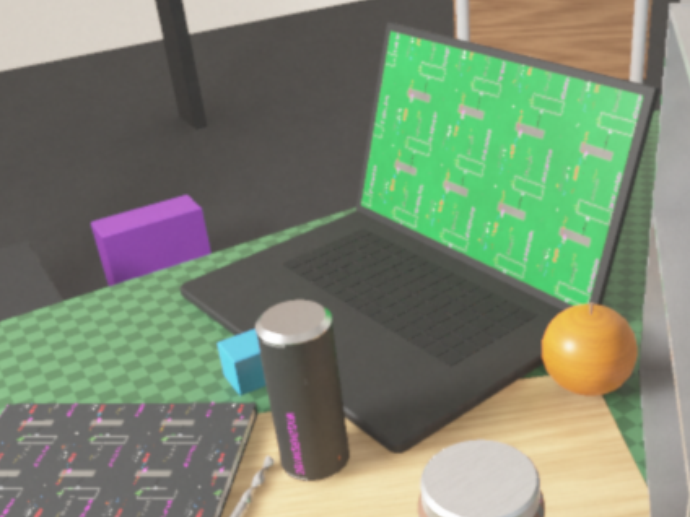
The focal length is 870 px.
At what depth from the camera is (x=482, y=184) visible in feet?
2.865

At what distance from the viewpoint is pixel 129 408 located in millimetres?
743

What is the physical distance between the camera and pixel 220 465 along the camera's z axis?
667mm

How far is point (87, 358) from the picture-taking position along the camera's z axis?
2.759ft

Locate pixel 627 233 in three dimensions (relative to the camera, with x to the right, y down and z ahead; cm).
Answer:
(31.5, -2.8, 94.5)

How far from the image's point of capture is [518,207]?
83.8 centimetres

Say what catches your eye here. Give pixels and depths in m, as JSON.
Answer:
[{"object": "book", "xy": [95, 477], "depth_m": 0.673}]

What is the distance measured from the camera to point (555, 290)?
808 mm

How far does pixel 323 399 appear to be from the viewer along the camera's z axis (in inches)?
24.42

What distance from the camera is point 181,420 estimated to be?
72.2 centimetres
